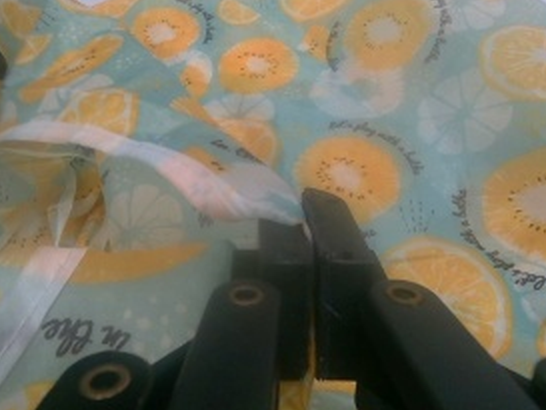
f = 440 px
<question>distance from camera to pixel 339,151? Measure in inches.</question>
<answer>It's about 8.2 in away.</answer>
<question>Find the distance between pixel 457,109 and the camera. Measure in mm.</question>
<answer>Depth: 206 mm.</answer>
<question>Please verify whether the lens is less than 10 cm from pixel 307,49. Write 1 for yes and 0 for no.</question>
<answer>0</answer>
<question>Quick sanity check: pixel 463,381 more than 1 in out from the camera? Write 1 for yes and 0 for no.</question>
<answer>1</answer>
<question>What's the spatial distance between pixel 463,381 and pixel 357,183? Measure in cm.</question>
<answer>14.7 cm</answer>
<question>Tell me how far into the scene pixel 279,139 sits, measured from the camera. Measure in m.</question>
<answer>Around 0.217 m.</answer>
